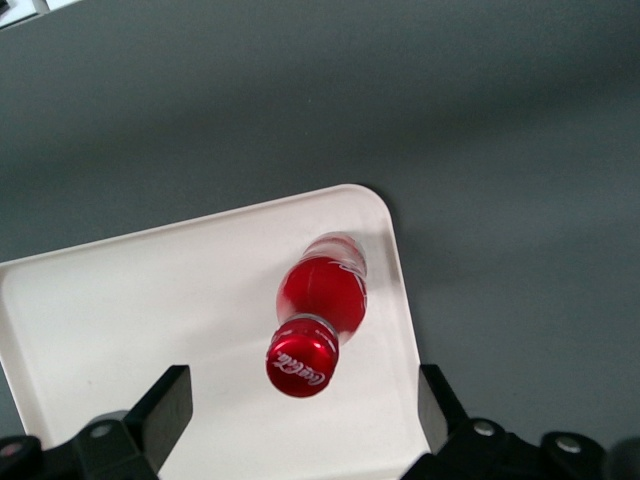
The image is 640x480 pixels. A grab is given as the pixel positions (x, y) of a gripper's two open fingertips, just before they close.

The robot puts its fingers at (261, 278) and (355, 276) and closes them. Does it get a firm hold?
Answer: No

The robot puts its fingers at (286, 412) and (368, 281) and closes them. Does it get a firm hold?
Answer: Yes

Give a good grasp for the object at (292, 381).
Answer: [[257, 323], [359, 352]]

